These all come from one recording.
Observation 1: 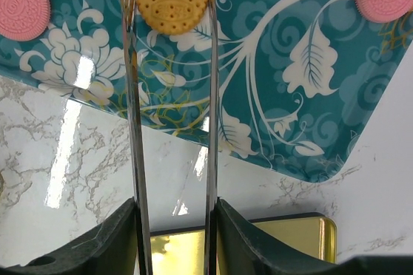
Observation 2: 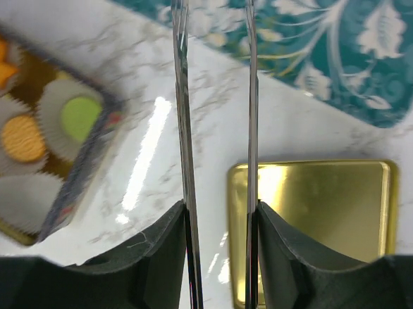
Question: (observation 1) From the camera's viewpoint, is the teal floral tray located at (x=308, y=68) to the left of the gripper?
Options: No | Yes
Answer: No

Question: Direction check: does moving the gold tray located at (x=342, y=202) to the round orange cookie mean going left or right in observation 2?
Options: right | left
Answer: left

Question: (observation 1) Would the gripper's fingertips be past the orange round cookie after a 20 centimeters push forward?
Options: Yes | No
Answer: Yes

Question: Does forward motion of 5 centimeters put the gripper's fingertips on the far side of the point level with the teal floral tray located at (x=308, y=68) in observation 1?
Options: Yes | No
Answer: No

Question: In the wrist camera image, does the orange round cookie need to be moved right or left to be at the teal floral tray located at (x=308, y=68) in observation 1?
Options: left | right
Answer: right

